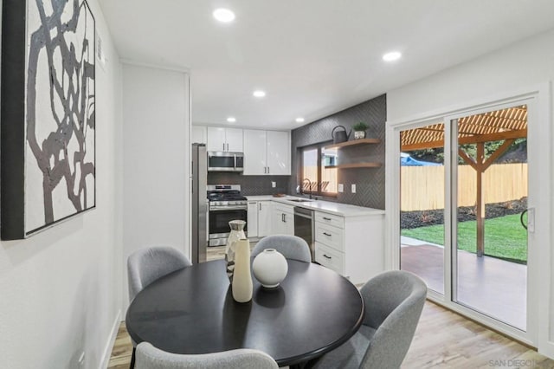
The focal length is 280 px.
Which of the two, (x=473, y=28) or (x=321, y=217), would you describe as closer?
(x=473, y=28)

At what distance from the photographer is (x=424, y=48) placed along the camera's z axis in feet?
7.63

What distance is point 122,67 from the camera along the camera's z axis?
8.44 feet

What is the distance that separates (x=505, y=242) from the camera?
8.01 ft

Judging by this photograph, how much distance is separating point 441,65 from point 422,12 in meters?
1.03

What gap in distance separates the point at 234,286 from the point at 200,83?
259 centimetres

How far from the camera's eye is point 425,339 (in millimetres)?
2266

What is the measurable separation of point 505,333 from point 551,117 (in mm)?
1771

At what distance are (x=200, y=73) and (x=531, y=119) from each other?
9.70ft

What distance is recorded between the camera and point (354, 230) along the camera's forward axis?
3.36 meters

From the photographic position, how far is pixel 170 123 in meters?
2.71

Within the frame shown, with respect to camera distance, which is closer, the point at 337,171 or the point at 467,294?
the point at 467,294

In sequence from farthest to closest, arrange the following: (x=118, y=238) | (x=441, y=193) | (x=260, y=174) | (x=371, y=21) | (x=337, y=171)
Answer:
(x=260, y=174), (x=337, y=171), (x=441, y=193), (x=118, y=238), (x=371, y=21)

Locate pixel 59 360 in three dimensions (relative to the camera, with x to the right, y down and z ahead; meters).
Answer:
(-0.88, 0.72, 1.13)

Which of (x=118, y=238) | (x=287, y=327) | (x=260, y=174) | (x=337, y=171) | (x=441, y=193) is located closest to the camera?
(x=287, y=327)

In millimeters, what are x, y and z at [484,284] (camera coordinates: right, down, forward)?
(1992, 961, 2666)

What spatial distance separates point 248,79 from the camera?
10.0 feet

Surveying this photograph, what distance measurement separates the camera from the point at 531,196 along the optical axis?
7.15 ft

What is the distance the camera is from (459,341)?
7.35ft

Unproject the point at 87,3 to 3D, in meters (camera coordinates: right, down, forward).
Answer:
(-1.02, -0.98, 1.49)

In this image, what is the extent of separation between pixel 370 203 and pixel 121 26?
3.32 meters

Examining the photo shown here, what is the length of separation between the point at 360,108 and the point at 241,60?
2.09m
